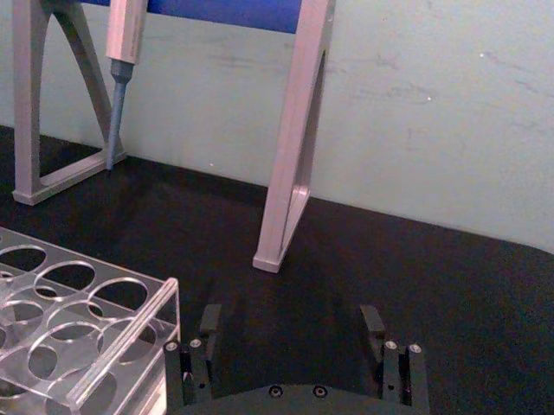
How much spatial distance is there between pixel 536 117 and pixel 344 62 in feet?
0.710

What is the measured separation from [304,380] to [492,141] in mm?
340

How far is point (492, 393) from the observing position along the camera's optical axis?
241 mm

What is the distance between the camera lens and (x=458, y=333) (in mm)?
287

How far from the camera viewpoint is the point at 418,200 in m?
0.442

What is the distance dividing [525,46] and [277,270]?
33.7cm

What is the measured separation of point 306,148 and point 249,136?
9.4 cm

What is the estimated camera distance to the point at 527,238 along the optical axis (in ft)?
1.405

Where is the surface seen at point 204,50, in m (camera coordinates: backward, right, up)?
(-0.426, -0.088, 0.198)

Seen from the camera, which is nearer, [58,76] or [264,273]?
[264,273]

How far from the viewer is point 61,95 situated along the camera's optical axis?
511 mm

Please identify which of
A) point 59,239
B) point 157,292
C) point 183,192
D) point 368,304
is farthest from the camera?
point 183,192

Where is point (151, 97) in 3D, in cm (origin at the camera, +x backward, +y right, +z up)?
(-47.3, -17.1, 15.4)

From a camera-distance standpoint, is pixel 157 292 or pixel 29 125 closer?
pixel 157 292

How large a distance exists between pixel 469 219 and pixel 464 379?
9.65 inches

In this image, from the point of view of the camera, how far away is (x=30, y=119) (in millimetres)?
343

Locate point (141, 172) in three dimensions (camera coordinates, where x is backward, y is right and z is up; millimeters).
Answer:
(-475, -186, 49)

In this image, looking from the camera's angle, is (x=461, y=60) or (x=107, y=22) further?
(x=107, y=22)

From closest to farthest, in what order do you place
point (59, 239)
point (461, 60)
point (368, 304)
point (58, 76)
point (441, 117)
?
point (368, 304)
point (59, 239)
point (461, 60)
point (441, 117)
point (58, 76)

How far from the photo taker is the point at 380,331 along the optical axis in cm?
14.8

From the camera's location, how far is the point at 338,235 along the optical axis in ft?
1.302

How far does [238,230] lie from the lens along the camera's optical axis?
380mm

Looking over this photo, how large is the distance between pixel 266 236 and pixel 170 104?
26.6 cm
